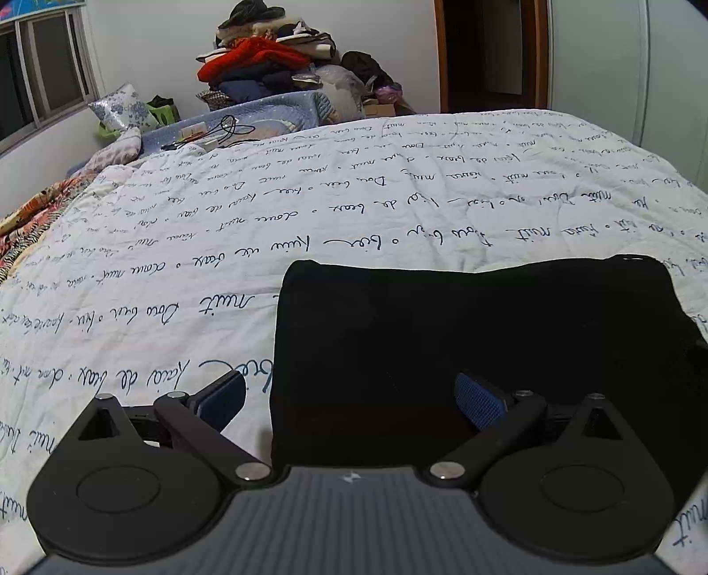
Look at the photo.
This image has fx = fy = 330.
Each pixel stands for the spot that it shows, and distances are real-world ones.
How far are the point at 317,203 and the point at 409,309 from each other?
approximately 20.8 centimeters
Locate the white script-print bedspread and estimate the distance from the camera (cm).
221,247, 30.6 centimeters
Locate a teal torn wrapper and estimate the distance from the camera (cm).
I don't see a teal torn wrapper.
